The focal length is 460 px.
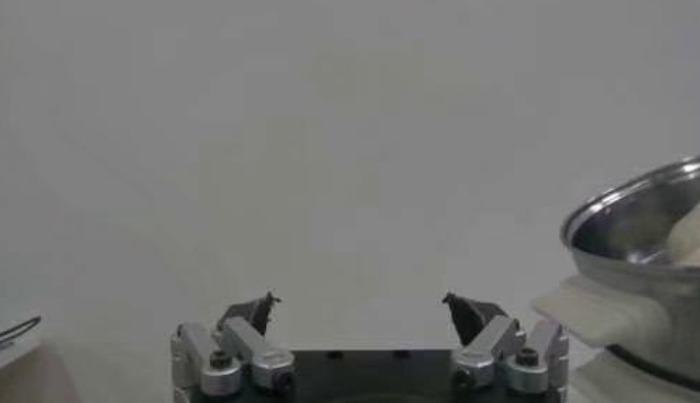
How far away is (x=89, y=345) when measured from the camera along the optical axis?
0.66 metres

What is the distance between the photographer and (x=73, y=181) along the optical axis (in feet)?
2.05

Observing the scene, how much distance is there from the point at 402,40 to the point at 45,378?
70.3cm

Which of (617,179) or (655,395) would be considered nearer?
(655,395)

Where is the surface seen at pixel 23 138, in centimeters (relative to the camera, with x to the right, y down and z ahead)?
(-45.0, -8.6, 61.8)

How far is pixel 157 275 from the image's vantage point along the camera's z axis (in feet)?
2.10

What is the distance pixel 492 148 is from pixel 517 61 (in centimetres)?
11.4

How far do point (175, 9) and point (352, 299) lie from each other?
17.73 inches

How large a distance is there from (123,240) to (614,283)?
592mm

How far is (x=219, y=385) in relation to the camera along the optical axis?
0.486 ft

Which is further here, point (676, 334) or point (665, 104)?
point (665, 104)

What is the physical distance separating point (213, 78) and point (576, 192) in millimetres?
501

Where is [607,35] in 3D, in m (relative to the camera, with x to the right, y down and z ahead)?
(0.326, -0.209, 0.591)

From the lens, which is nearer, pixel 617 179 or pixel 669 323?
pixel 669 323

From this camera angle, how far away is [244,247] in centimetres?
63.2

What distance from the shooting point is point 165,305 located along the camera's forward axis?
2.123ft

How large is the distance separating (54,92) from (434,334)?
615 millimetres

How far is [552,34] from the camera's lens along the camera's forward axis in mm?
590

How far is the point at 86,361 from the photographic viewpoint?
0.66 meters

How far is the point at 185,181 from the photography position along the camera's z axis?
2.035 feet

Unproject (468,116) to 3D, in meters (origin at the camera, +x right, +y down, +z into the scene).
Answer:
(0.153, -0.110, 0.603)
